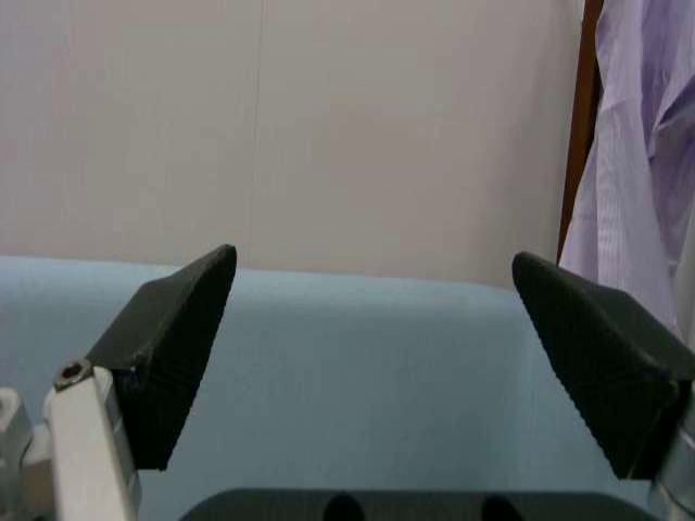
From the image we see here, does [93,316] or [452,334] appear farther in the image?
[452,334]

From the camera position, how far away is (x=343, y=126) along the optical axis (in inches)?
29.04

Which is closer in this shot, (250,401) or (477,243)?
(250,401)

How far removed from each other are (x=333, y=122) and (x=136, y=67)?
36.5cm

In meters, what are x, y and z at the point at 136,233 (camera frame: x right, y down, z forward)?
(-0.378, -0.039, 0.635)

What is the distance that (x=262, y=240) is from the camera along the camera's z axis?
0.710 meters

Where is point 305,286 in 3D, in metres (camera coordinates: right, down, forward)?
(-0.069, 0.032, 0.629)

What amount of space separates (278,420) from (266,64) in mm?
497

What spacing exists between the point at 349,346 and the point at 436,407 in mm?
217

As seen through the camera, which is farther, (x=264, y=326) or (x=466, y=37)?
(x=466, y=37)

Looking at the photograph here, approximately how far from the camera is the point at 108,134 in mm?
607

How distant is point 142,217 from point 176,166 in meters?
0.092

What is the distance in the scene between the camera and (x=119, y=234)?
626 mm

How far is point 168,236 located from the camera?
65.5cm

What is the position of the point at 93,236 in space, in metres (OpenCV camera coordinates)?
(-0.440, -0.035, 0.613)

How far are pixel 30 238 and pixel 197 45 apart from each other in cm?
37.5

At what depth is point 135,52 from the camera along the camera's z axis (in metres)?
0.611

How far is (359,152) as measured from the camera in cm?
75.4

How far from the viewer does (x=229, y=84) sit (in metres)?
0.663

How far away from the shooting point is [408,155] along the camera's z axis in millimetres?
792

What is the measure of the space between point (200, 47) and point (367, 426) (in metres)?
0.607
